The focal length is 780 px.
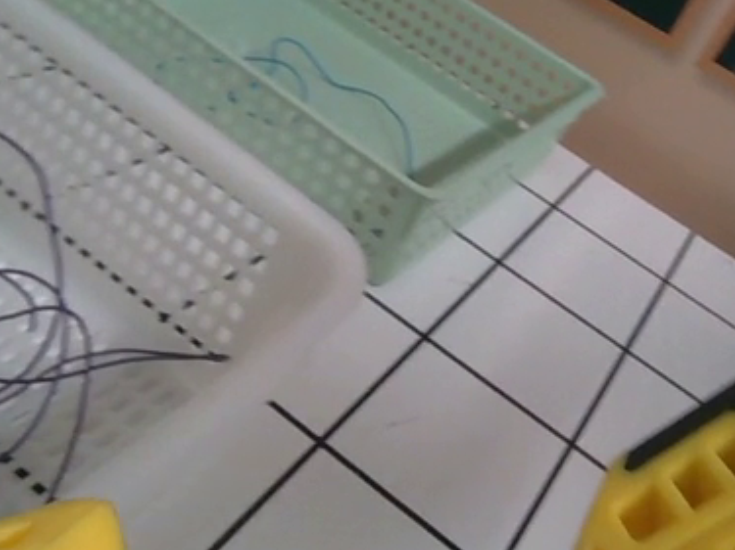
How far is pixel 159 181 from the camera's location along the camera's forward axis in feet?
1.156

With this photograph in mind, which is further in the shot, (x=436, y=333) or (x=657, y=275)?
(x=657, y=275)

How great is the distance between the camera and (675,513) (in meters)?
0.152

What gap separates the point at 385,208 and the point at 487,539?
177 mm

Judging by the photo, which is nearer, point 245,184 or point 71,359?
point 245,184

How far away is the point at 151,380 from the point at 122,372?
0.53 inches

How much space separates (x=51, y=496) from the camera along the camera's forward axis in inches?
12.25

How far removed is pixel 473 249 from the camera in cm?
51.6

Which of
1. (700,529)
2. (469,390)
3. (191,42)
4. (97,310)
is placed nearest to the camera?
(700,529)

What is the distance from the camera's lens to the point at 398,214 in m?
0.419

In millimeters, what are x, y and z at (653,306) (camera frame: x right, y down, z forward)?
(202, 22, 533)

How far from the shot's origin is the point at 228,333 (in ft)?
1.178

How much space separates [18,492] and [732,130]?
1.913 ft

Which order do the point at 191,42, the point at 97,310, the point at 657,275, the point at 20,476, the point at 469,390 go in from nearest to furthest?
the point at 20,476
the point at 97,310
the point at 469,390
the point at 191,42
the point at 657,275

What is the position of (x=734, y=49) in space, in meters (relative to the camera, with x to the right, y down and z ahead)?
(0.298, -0.184, 0.603)

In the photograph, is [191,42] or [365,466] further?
[191,42]

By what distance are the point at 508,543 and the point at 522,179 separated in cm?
30.7

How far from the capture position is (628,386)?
464 millimetres

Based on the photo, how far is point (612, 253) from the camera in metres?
0.564

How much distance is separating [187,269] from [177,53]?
0.544 ft

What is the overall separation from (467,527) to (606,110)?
45.2cm

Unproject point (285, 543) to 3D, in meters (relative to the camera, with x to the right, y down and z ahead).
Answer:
(-0.034, 0.112, 0.330)

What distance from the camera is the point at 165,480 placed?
22.4 centimetres
